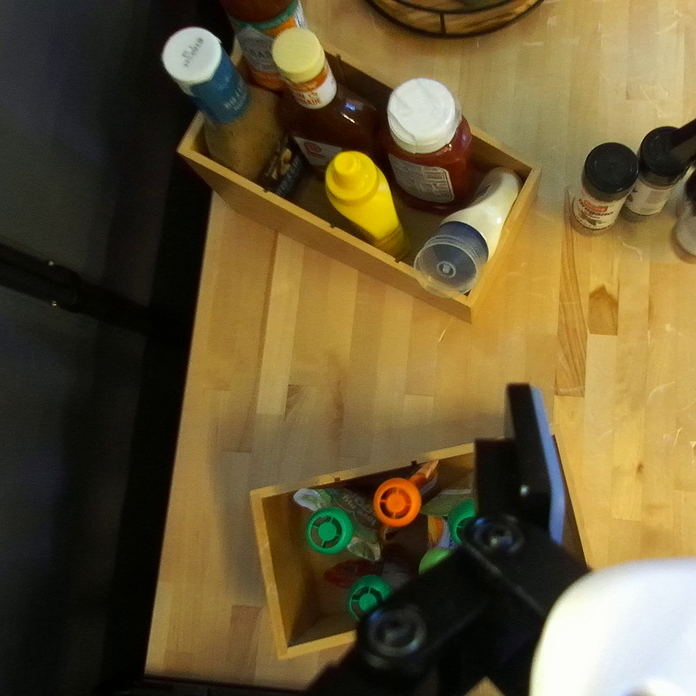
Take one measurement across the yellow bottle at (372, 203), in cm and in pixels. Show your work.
Physical span ≈ 3.9 cm
Opposite edges: (351, 221), (389, 189)
Span in the image = √((389 - 351)² + (221 - 189)²) = 50 px
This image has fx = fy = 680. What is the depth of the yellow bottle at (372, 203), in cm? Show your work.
Distance from the camera = focal length · physical span / span in the image = 680 · 3.9 / 50 = 53.0 cm
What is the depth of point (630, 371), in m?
0.63
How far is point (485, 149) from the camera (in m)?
0.61
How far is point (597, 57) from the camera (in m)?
0.69
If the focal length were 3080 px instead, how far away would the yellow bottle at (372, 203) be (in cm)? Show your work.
Distance from the camera = focal length · physical span / span in the image = 3080 · 3.9 / 50 = 240.2 cm
